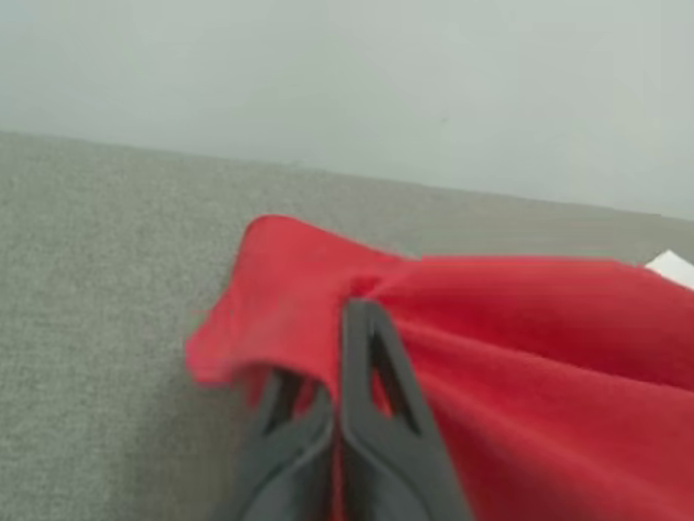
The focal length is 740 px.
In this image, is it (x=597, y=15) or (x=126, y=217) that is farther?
(x=597, y=15)

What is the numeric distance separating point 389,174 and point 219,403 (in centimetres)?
38.9

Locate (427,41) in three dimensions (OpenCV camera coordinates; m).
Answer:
(0.057, -0.162, 0.541)

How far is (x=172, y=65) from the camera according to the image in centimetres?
49.9

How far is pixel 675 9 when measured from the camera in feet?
1.91

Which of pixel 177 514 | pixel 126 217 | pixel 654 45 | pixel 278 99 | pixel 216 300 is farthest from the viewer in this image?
pixel 654 45

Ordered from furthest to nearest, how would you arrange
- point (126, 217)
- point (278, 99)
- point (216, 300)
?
point (278, 99), point (126, 217), point (216, 300)

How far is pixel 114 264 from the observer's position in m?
0.27

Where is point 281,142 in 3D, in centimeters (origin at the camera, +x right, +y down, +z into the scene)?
(-5.1, -8.9, 55.1)

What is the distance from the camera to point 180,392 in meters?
0.22

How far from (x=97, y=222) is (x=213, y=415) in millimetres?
113

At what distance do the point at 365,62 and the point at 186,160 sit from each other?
0.685 ft

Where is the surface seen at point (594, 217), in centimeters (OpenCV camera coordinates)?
(15.4, -2.7, 46.6)

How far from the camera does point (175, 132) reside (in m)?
0.52

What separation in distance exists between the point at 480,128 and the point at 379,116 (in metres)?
0.09

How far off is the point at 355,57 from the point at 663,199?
0.33 metres

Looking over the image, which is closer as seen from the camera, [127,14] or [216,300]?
[216,300]

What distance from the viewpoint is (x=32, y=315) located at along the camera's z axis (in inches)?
9.25

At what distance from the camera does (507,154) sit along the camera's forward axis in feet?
2.00

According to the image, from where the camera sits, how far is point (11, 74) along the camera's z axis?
0.47 meters

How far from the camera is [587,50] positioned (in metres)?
0.58

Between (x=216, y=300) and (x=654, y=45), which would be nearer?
(x=216, y=300)

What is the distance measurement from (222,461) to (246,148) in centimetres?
36.9
